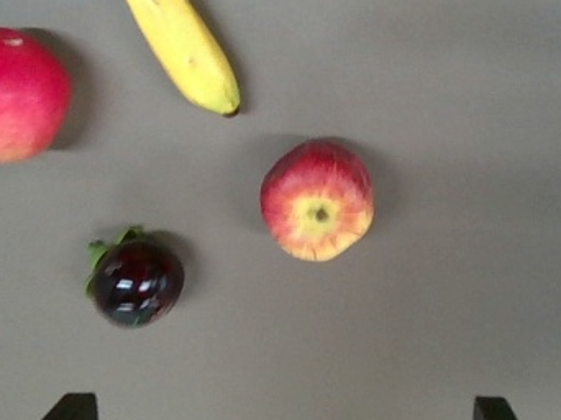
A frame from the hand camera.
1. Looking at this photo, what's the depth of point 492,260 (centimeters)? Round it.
44 cm
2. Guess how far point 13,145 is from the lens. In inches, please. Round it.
15 in
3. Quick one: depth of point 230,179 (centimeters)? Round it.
44 cm
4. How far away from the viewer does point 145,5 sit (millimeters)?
366 mm
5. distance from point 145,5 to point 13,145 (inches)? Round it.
4 in
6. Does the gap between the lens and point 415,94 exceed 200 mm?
Yes
